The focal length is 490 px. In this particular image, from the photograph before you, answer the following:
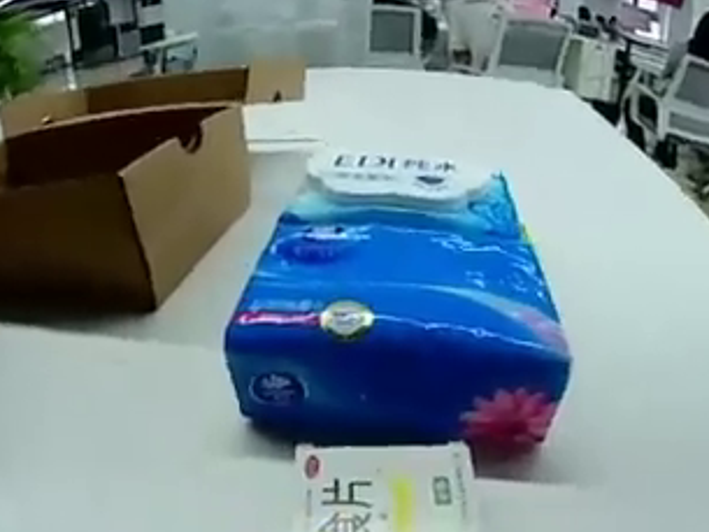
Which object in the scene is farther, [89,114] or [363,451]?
[89,114]

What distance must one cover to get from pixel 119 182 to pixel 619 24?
386.0 centimetres

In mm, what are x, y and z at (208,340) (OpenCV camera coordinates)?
(-81, 40, 262)

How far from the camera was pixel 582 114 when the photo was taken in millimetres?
774

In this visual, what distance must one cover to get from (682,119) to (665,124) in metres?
0.118

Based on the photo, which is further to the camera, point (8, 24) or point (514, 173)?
point (8, 24)

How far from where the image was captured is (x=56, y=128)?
1.323 feet

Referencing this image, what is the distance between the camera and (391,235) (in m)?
0.236

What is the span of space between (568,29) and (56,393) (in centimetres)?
280.6

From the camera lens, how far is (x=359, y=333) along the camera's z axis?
17.8 cm

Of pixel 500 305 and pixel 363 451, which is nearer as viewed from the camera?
pixel 363 451

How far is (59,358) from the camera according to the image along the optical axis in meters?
0.251

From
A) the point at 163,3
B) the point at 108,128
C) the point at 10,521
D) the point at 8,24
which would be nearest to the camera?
the point at 10,521

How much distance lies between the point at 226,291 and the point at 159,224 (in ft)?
0.202

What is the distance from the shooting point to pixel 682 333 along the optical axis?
0.887 ft

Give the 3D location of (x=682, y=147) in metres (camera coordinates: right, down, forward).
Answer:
(2.226, -0.950, 2.788)

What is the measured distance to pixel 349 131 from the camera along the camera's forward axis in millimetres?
601

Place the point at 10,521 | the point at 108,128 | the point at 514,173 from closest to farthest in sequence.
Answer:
the point at 10,521
the point at 108,128
the point at 514,173

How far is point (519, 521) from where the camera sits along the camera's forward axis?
16.7 cm

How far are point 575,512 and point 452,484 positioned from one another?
0.216ft

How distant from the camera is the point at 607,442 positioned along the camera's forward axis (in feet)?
0.653

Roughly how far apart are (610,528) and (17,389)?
1.035ft

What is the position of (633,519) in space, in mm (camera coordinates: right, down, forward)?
(121, 101, 163)
